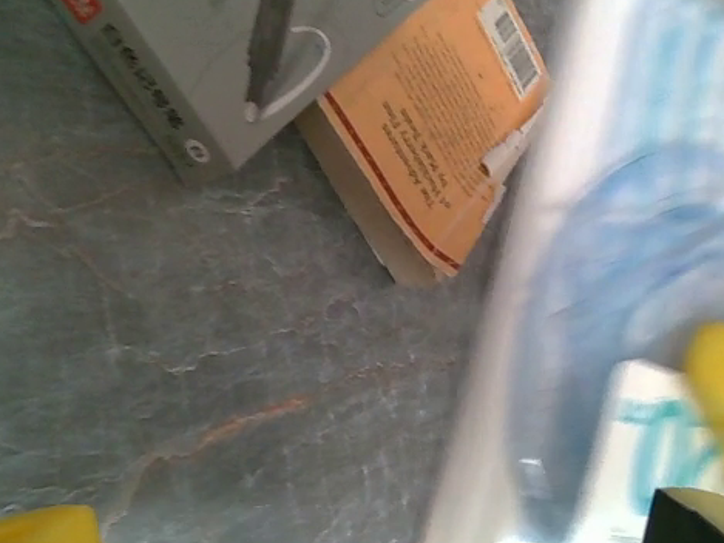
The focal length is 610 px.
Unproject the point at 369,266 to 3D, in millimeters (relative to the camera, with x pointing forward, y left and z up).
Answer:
(301, -4, 2)

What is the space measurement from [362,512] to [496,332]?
5.55 inches

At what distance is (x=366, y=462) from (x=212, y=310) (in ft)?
0.371

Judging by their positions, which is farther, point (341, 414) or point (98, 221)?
point (341, 414)

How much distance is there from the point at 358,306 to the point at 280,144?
3.33 inches

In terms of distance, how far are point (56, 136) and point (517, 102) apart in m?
0.255

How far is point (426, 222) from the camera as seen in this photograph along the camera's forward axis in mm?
295

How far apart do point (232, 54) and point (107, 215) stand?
0.070 metres

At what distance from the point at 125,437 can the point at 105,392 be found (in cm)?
1.8

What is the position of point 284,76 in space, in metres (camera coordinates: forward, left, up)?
(0.225, 0.028, 0.071)

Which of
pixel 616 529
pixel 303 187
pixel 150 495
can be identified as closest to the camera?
pixel 616 529

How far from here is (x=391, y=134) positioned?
0.284 m

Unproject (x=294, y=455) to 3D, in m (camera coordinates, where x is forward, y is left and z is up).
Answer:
(0.262, 0.030, -0.080)

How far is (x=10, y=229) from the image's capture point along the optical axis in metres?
0.189

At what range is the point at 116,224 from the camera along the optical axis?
21.3cm

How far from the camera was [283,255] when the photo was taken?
26.4 centimetres

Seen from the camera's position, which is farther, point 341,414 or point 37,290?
point 341,414

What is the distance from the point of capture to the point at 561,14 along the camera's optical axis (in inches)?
18.11

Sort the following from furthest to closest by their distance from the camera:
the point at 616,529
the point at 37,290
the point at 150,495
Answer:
the point at 150,495 > the point at 37,290 > the point at 616,529

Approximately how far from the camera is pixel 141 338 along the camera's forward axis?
217mm

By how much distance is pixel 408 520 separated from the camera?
31.2cm

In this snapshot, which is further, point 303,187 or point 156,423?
point 303,187

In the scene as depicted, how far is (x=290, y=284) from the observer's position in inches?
10.48
